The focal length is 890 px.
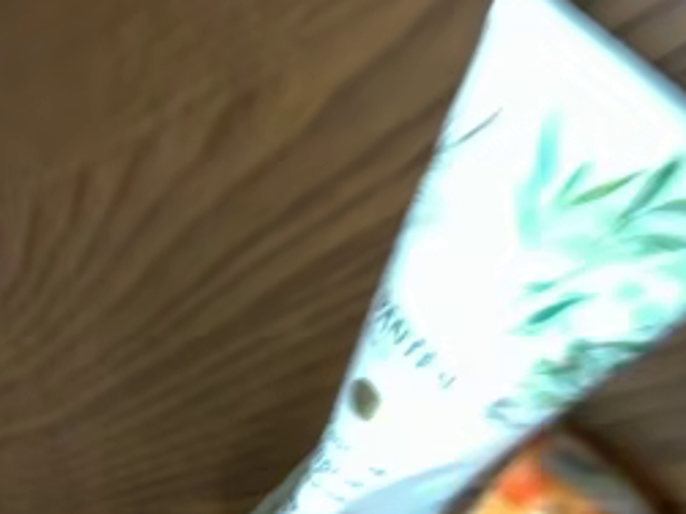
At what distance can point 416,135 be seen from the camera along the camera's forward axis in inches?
8.79

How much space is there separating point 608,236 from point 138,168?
180mm

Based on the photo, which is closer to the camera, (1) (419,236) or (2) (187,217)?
(1) (419,236)

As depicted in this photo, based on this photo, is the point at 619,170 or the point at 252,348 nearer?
the point at 619,170

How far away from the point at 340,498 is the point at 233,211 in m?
0.109

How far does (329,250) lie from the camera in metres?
0.248

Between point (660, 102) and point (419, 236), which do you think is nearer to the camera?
point (660, 102)

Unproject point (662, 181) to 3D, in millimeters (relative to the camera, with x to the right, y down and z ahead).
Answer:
(54, -13, 146)

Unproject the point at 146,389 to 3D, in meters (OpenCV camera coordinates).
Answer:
(-0.066, 0.046, 0.312)

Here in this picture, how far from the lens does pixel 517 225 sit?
16.0 centimetres

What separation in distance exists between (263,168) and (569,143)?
0.121 meters

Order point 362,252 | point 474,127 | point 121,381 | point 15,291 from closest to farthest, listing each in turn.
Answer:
point 474,127
point 362,252
point 121,381
point 15,291

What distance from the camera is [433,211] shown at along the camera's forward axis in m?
0.174

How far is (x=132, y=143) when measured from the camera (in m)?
0.291

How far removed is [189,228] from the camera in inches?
11.10

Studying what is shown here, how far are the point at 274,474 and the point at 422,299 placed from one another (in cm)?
13.0

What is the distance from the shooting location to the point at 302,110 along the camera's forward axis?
245 mm

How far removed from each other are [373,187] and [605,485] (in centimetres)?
9.6

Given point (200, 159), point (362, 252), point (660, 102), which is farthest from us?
point (200, 159)

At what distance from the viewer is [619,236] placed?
151mm

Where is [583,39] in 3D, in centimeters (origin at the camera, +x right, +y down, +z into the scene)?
(4.3, -3.9, 15.6)

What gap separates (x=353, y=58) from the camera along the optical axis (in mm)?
231

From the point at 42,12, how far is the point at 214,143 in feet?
0.279
